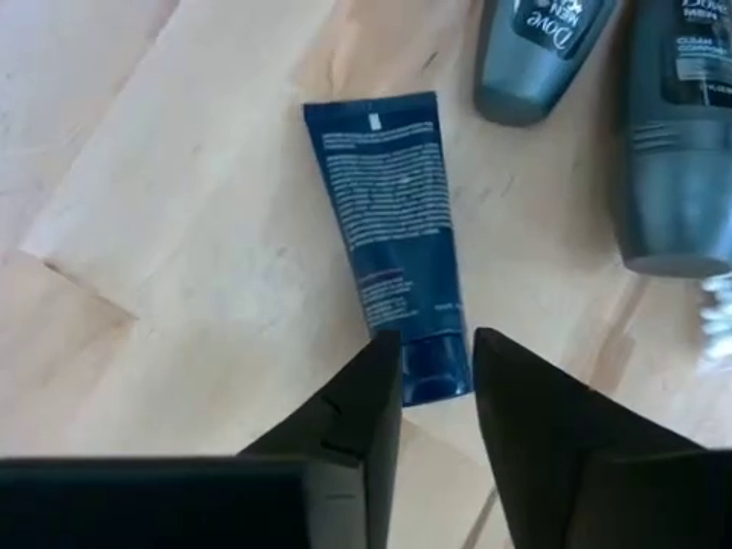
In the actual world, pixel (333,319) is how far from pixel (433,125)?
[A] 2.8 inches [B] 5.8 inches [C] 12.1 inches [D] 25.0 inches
A
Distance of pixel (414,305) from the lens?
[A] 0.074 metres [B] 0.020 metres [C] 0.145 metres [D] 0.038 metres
C
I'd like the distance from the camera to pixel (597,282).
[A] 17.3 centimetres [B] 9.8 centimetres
A
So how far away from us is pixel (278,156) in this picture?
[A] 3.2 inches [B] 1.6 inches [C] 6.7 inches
C
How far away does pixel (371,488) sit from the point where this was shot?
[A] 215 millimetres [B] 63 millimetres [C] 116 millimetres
B
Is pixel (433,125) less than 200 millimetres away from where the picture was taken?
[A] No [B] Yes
B
